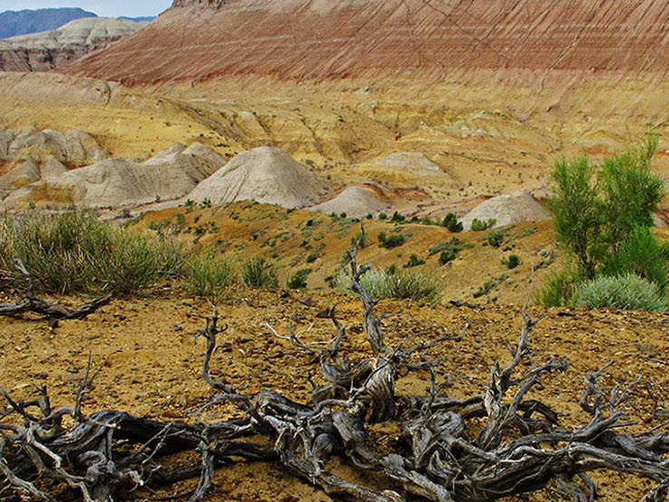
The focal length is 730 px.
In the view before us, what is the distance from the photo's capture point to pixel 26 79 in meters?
67.9

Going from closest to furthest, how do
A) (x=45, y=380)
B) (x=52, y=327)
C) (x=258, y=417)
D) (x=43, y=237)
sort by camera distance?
(x=258, y=417) → (x=45, y=380) → (x=52, y=327) → (x=43, y=237)

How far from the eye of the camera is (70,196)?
142 feet

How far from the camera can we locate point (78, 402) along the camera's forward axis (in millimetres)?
3296

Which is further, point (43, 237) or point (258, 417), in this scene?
point (43, 237)

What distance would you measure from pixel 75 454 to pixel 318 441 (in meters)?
1.08

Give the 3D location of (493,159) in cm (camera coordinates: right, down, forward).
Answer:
(1120, -635, 5095)

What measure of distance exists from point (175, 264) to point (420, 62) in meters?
68.3

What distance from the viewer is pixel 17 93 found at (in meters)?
66.7

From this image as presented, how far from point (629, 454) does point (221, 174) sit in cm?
4049

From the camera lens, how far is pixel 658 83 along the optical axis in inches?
2296

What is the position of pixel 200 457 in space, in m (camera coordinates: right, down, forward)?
(-0.67, 1.05, 3.68)

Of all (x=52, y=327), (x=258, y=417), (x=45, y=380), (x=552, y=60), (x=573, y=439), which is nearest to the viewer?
(x=573, y=439)

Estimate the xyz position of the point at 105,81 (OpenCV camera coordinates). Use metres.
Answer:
(-19.33, -14.18, 66.64)

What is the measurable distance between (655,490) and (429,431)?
1090 mm

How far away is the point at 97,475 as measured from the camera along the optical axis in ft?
10.0

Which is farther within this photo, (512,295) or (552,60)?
(552,60)

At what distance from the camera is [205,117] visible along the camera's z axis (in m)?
61.2

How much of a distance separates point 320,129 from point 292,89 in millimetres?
19067

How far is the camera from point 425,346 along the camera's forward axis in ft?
11.9

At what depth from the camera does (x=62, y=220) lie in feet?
28.7

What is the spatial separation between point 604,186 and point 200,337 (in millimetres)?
12290

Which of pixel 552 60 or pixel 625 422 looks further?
pixel 552 60
